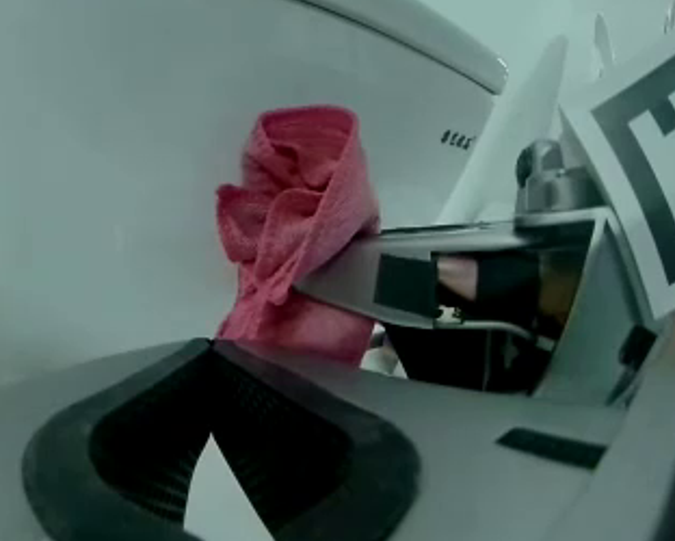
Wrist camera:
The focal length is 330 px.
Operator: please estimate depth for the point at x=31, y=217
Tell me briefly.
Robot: About 10.0 cm from the camera.
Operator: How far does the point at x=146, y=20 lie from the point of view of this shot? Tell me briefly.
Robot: About 7.7 cm from the camera.
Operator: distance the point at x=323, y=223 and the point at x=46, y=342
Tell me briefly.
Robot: Somewhere around 18.2 cm.
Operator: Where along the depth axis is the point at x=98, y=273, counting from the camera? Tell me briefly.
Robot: Depth: 14.0 cm.
